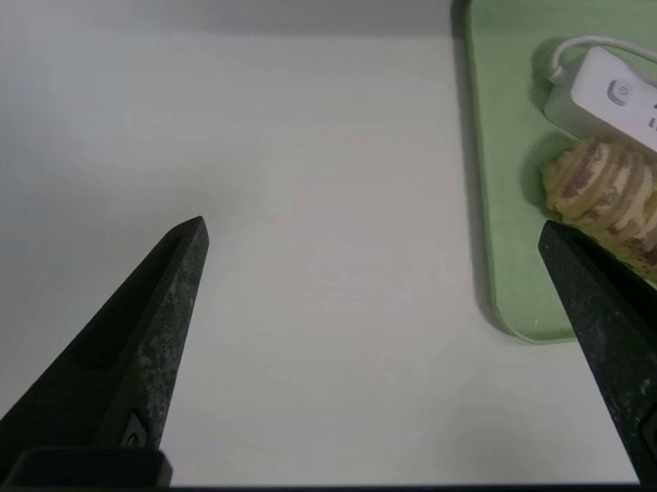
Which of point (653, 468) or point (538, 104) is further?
point (538, 104)

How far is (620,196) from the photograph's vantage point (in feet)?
0.92

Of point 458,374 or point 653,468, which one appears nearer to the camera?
point 653,468

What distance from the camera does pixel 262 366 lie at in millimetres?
280

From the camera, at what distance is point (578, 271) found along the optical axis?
0.339 feet

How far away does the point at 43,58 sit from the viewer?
28.2 centimetres

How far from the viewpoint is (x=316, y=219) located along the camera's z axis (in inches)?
11.62

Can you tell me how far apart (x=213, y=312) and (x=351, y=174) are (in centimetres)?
12.7

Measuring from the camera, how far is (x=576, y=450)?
0.30 m

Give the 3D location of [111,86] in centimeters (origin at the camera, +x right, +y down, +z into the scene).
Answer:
(-13.8, -10.1, 28.6)

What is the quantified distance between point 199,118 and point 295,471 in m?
0.23

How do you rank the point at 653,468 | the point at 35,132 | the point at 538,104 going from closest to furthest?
the point at 653,468 → the point at 35,132 → the point at 538,104

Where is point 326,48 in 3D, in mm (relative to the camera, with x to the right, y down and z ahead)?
(-1, -136, 309)

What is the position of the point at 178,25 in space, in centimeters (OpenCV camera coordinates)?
(-9.9, -14.5, 29.6)

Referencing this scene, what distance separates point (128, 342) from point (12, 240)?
242 millimetres

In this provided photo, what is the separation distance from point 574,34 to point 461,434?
0.31m

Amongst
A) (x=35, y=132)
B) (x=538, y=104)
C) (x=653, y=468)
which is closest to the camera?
(x=653, y=468)

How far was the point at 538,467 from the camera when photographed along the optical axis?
11.72 inches

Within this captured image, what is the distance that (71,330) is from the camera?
10.52 inches

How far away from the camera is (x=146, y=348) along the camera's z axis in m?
0.08

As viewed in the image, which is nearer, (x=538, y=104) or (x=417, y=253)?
(x=417, y=253)

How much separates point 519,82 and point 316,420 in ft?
0.91

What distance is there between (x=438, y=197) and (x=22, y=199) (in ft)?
0.86
